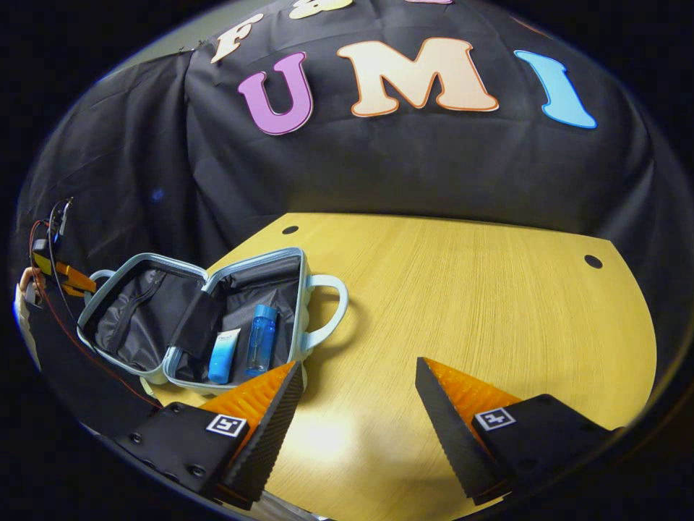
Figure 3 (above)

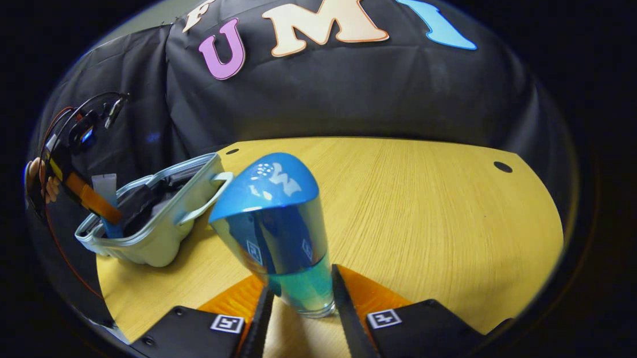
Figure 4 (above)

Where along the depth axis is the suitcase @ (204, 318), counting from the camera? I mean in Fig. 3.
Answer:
34.4 centimetres.
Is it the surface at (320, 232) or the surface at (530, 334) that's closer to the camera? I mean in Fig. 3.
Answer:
The surface at (530, 334).
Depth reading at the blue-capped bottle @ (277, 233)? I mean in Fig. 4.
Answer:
6.0 centimetres.
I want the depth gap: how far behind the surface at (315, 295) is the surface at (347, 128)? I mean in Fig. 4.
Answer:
45.9 centimetres.
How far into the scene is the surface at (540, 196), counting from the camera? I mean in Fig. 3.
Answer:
42.3 centimetres.
